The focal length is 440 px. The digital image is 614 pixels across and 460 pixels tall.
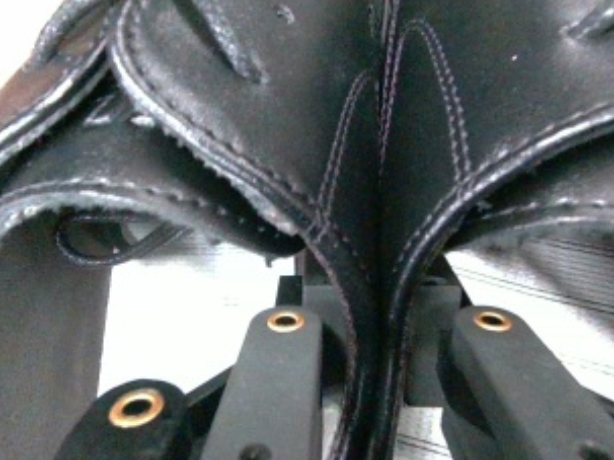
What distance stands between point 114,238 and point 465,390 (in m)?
0.183

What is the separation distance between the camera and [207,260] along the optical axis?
7.99 inches

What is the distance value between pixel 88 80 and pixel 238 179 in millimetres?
28

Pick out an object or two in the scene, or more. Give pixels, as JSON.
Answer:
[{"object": "doubled leather", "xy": [375, 219]}]

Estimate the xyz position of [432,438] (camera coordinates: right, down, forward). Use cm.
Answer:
(4.5, 7.5, 15.6)

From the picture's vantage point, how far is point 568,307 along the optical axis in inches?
5.70

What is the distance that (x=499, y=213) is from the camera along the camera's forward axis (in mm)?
63

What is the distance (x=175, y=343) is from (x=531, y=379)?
17.5 cm

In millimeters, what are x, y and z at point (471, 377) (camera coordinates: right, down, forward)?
(25, 22, 65)

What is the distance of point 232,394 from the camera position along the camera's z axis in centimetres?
5.9

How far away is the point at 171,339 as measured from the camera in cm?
20.6

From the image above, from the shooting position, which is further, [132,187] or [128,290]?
[128,290]

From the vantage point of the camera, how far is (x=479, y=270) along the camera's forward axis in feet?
0.514

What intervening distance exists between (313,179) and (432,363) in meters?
0.042

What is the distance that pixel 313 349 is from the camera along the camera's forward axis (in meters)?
0.068

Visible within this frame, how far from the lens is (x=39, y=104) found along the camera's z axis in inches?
2.68

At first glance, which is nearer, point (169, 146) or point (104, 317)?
point (169, 146)
